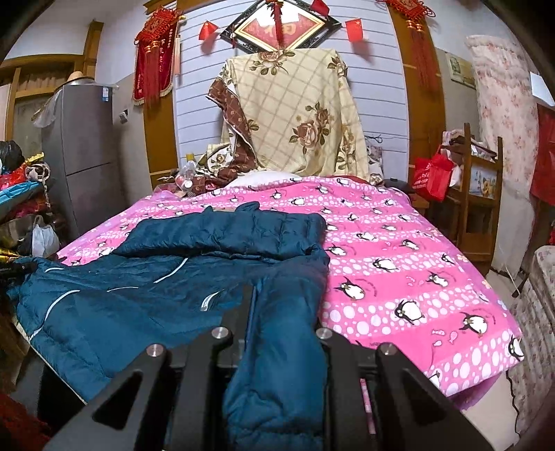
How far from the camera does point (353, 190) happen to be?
77.6 centimetres

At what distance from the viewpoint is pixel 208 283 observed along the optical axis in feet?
1.03

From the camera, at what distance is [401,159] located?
1177 mm

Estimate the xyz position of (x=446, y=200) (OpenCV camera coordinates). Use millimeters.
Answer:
(1023, -214, 890)

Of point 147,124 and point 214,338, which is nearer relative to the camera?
point 214,338

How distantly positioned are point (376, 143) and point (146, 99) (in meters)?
1.77

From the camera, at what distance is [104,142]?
1.18 m

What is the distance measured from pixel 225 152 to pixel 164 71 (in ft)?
3.13

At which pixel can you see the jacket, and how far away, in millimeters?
(222, 236), 425 millimeters

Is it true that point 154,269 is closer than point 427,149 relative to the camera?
Yes

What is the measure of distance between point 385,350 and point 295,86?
1.37 meters

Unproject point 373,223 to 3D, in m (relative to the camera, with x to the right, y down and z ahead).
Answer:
(0.307, -0.042, 0.569)

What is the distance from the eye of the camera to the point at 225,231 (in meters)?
0.44

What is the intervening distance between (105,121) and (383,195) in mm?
1945

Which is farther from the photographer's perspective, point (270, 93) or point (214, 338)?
point (270, 93)

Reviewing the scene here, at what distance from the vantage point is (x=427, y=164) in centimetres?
102.0

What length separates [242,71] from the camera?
1033mm

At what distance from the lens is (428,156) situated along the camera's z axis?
3.549ft

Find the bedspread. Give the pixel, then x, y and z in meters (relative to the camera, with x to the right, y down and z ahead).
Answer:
[399,264], at (0.260, 0.053, 0.362)
